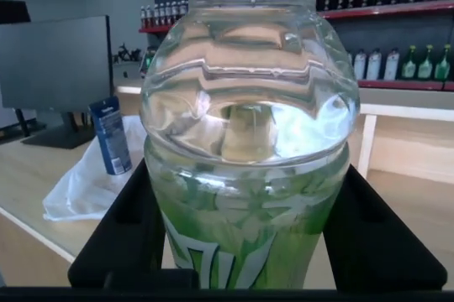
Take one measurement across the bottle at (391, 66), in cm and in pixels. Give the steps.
True size ≈ 18.2 cm
Edge pixels: (389, 79), (394, 48)
Apparent size = √((394 - 389)² + (79 - 48)²) = 31 px
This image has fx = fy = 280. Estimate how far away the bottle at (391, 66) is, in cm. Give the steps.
Depth = focal length × true size / apparent size = 280 × 18.2 / 31 = 164.4 cm
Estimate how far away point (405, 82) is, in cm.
160.0
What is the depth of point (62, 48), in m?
0.836
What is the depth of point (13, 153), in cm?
90.5
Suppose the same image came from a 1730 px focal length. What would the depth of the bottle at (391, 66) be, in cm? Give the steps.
Depth = focal length × true size / apparent size = 1730 × 18.2 / 31 = 1015.7 cm
